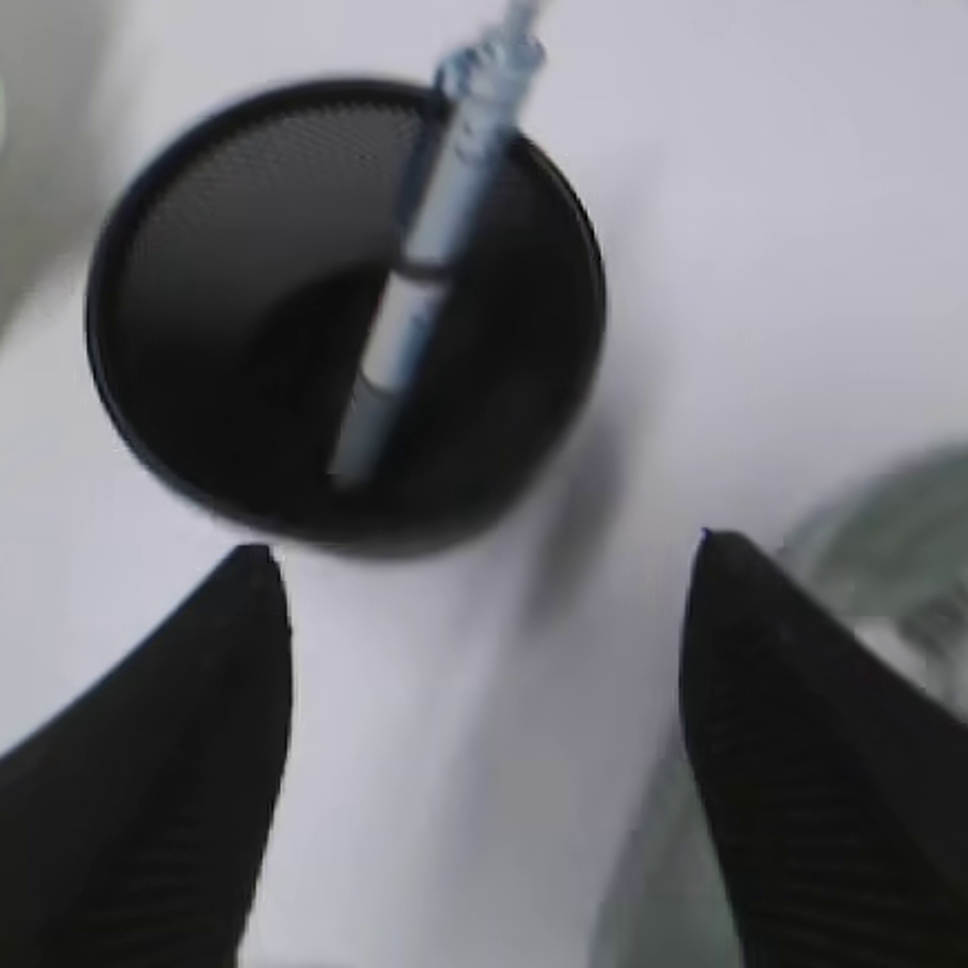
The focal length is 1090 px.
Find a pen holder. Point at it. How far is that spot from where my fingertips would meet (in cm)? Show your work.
Where the fingertips would meet: pixel (493, 626), depth ≈ 12.1 cm
Pen holder: pixel (243, 261), depth ≈ 19.9 cm
Forward = object depth - fingertip depth = 19.9 - 12.1 = 7.8 cm
Right of the fingertips ≈ -4.6 cm
Down from the fingertips ≈ -5.0 cm
Distance = √(forward² + right² + down²) = √(7.8² + (-4.6)² + (-5.0)²) = 10.3 cm
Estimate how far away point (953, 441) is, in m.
0.260
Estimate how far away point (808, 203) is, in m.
0.271
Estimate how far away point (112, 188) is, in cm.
26.0
